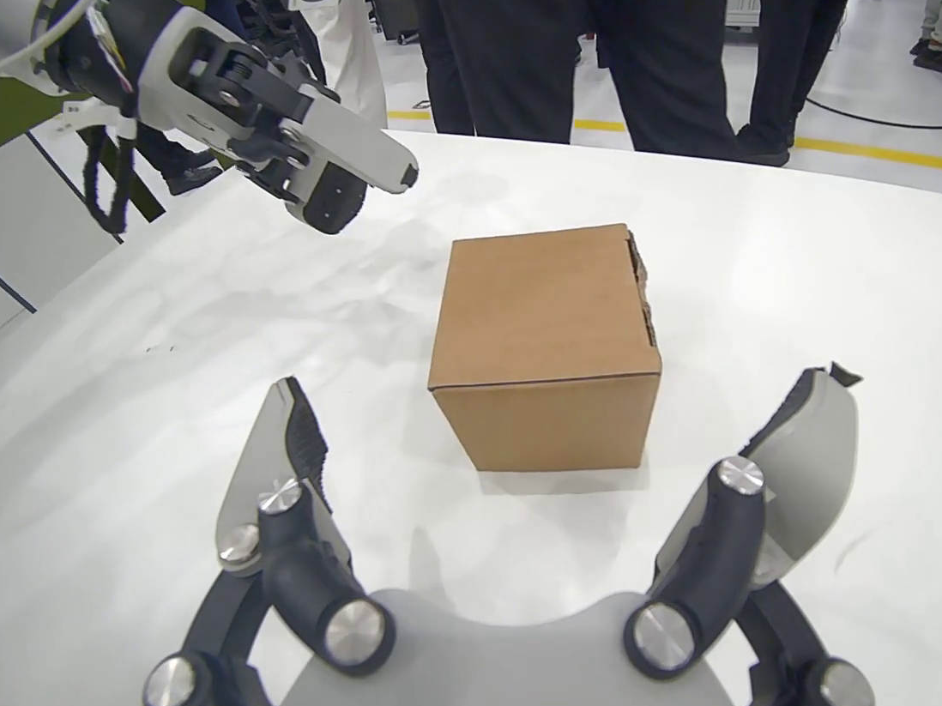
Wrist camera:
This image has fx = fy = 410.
From the look of it, the carton at (549,345) is 15.0 cm from the camera.
Measured across, the carton at (549,345) comes to 8.2 cm.
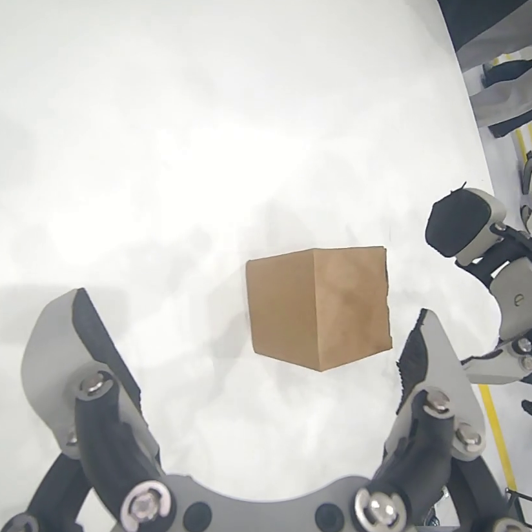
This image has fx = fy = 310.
From the look of it, the carton at (319,309) is 20.0 cm from the camera.
